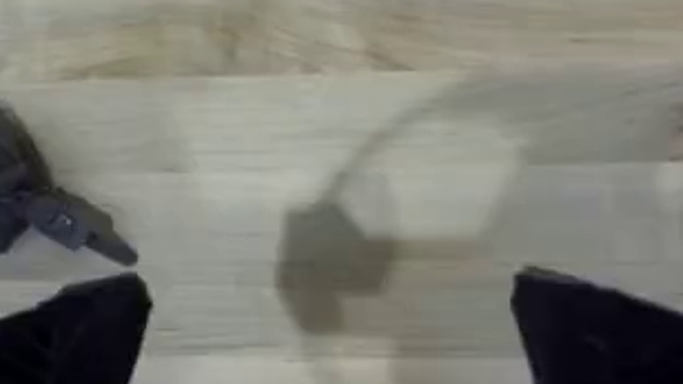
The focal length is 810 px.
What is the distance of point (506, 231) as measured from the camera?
0.382 meters

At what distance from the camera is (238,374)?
394 mm

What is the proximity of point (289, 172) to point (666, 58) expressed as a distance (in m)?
0.180

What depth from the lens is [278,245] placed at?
39.2cm

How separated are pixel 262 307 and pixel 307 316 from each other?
0.073ft

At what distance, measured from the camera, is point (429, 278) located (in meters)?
0.386

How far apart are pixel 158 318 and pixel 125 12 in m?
0.151

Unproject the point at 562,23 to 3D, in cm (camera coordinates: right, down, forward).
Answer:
(10.1, -7.7, 37.9)

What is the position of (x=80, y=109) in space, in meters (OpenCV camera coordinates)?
(-0.128, -0.040, 0.400)

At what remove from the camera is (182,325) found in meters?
0.396

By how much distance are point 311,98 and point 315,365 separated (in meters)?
0.129

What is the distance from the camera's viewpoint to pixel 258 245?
1.288 ft

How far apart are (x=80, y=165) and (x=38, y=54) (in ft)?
0.191

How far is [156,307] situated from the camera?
39.7 centimetres

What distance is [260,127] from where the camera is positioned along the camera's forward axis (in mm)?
392

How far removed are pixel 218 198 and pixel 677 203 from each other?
0.215 meters

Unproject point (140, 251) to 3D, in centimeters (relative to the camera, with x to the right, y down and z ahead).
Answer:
(-9.9, 3.0, 39.8)

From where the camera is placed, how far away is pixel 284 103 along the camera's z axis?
1.283ft
